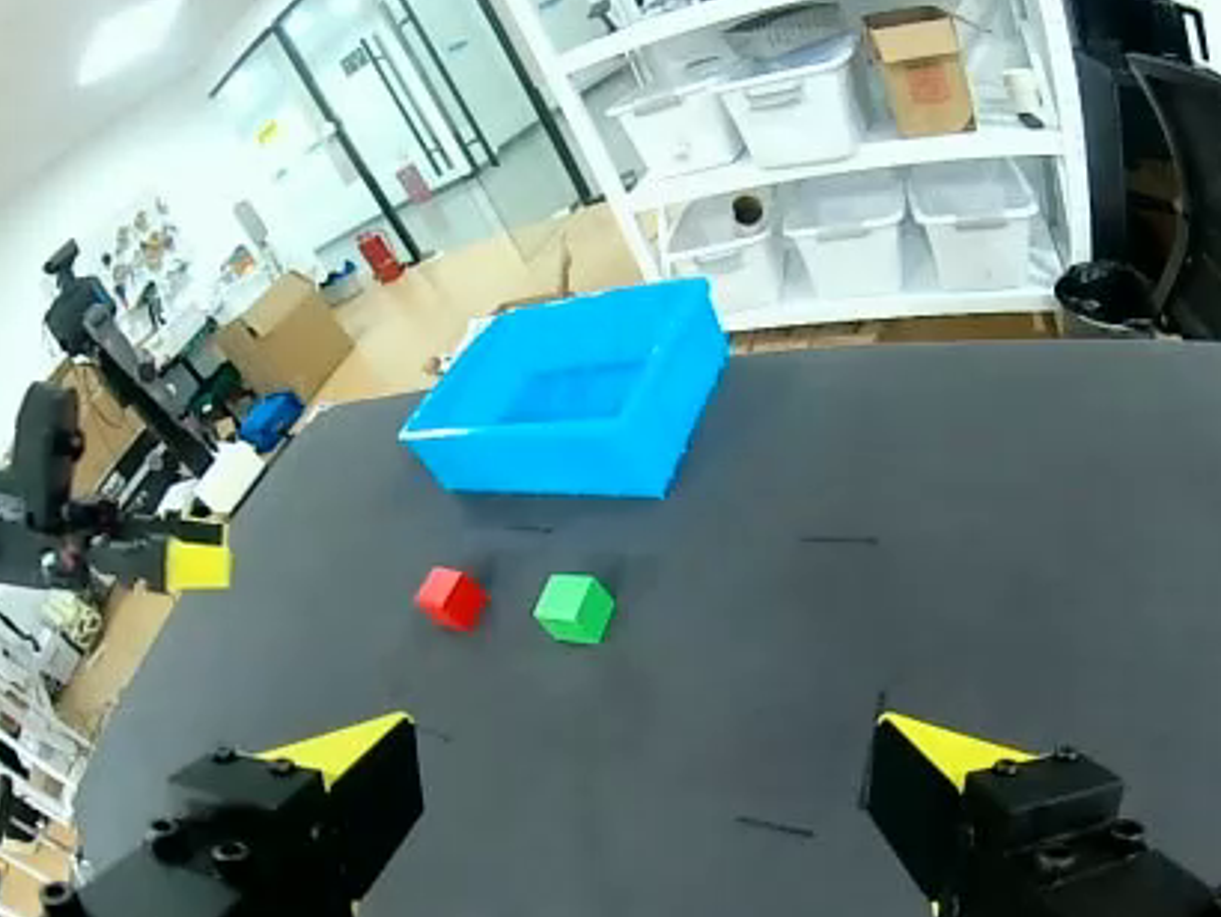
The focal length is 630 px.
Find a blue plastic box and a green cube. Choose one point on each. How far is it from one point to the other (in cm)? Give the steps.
Blue plastic box: at (576, 397), depth ≈ 54.2 cm
Green cube: at (576, 605), depth ≈ 34.5 cm
Offset in the image plane ≈ 15.4 cm
Depth offset = 54.2 - 34.5 = 19.7 cm
Straight-line distance = sqrt(offset in the image plane^2 + depth offset^2) = sqrt(15.4^2 + 19.7^2) = 25.0 cm
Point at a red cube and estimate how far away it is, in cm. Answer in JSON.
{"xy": [451, 596], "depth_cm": 39.4}
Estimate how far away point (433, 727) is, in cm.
35.7
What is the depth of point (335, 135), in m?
3.263
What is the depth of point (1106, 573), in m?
0.259
